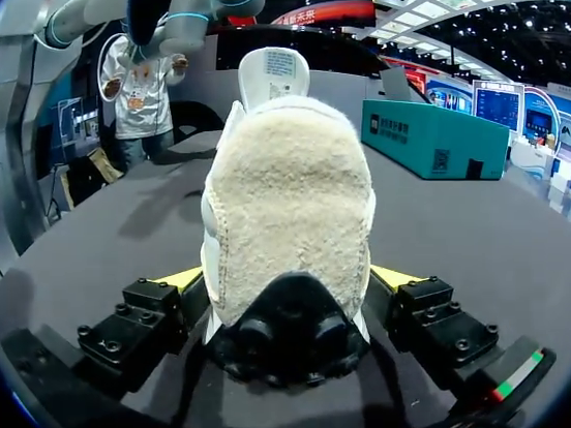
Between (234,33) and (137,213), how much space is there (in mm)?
2640

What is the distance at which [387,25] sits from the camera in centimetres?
318.2

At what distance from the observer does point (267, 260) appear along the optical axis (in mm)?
65

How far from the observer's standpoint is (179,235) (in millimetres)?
209

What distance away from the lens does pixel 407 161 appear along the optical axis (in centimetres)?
40.1

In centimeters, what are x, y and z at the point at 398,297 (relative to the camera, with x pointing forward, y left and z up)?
(7.6, -4.5, -3.5)

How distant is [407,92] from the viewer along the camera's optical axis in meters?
0.618

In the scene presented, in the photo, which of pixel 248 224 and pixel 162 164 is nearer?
pixel 248 224

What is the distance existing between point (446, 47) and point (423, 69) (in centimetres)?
131.6

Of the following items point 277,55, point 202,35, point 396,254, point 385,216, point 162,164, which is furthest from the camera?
point 162,164

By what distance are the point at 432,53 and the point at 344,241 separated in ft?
20.762

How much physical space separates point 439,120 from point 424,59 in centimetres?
571.6

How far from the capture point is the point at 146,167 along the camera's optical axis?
415mm

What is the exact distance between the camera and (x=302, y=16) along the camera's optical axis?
252.0 centimetres

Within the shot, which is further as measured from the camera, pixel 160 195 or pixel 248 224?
pixel 160 195

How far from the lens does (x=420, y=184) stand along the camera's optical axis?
0.327m

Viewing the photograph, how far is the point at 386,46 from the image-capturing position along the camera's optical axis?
346.0cm

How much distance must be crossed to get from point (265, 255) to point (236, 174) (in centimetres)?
2.7

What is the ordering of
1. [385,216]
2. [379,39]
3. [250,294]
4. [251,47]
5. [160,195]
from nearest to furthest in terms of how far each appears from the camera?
1. [250,294]
2. [385,216]
3. [160,195]
4. [251,47]
5. [379,39]

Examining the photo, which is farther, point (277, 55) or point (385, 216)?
point (385, 216)

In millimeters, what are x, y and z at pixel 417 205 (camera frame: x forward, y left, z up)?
(262, -180, 8)

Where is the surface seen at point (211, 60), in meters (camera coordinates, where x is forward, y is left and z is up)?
(1.989, 0.880, 1.760)

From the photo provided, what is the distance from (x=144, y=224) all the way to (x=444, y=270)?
0.314 m
